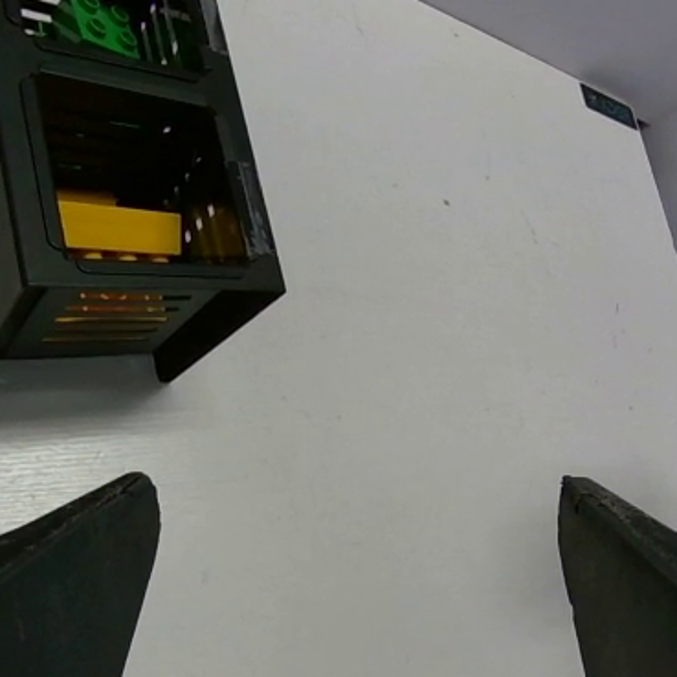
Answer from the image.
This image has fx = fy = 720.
Should the TCP slide left or right to align with the black container at x=37, y=114?
The black container at x=37, y=114? left.
How far to go forward till I'm level with the black container at x=37, y=114?
That'd be 166 mm.
